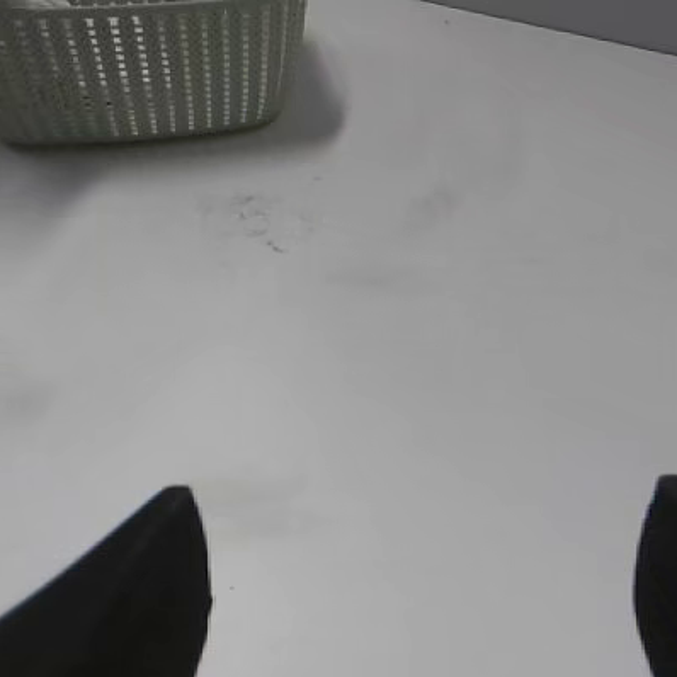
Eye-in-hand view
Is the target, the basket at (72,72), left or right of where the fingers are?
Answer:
left
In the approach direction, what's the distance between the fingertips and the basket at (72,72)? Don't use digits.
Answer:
fifteen inches
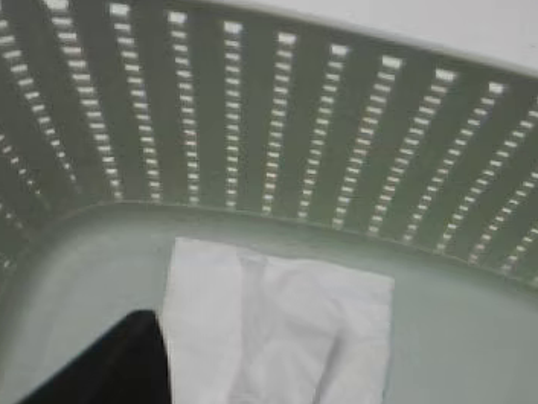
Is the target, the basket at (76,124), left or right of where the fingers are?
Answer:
left
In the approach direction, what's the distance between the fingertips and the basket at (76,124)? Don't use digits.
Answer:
three inches
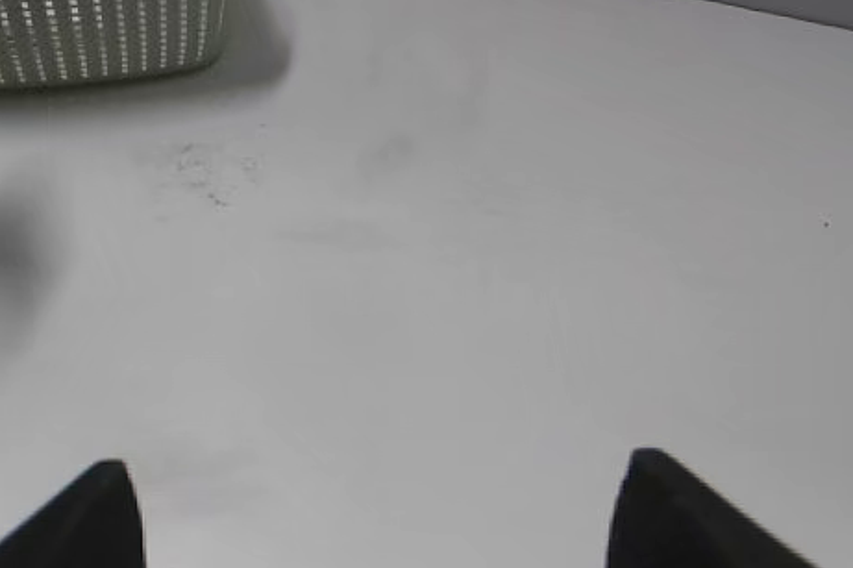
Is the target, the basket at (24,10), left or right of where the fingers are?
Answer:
left
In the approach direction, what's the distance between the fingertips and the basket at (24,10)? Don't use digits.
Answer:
fifteen inches
